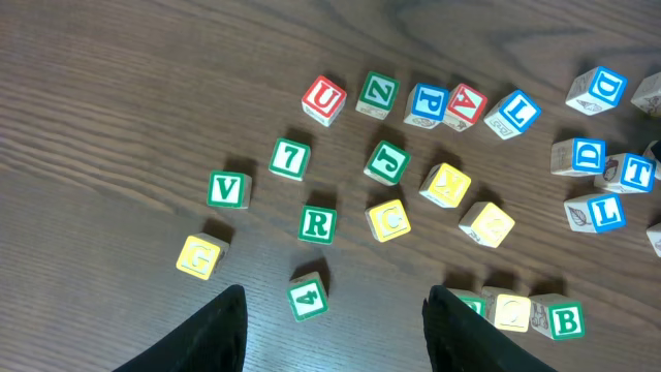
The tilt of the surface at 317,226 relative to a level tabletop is 0 degrees.
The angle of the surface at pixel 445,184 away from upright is 88 degrees.
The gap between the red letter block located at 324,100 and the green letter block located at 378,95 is 1.1 cm.
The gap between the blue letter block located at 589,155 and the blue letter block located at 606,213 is 2.1 cm.
